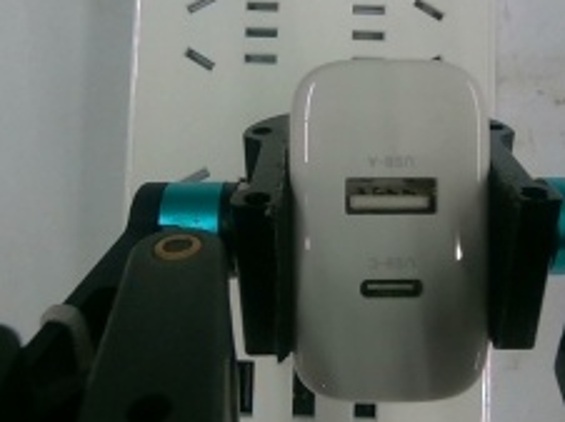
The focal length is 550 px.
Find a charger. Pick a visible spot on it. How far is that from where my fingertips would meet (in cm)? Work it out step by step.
Where the fingertips would meet: pixel (373, 220), depth ≈ 11.2 cm
Charger: pixel (386, 118), depth ≈ 9.2 cm
Ahead = object depth - fingertip depth = 9.2 - 11.2 = -2.0 cm
Right of the fingertips ≈ 0.1 cm
Down from the fingertips ≈ -1.8 cm
Distance = √(ahead² + right² + down²) = √((-2.0)² + 0.1² + (-1.8)²) = 2.7 cm
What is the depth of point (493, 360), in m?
0.153
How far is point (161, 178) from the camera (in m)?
0.126
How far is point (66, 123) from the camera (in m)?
0.157
